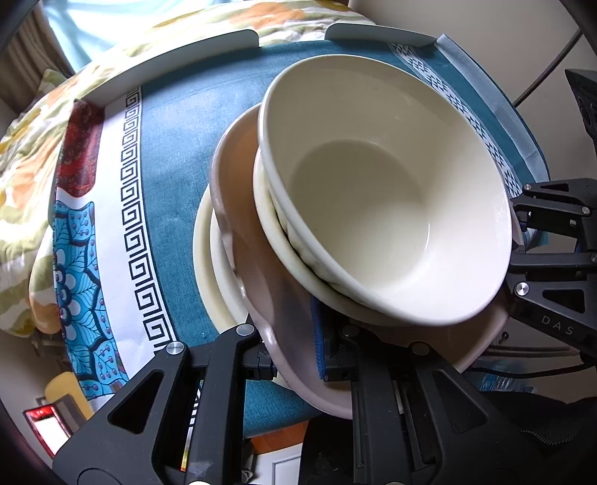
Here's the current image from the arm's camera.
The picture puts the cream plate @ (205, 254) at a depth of 12cm.
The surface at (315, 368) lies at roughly 7cm from the camera.
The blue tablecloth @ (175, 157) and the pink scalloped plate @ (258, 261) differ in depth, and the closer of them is the pink scalloped plate.
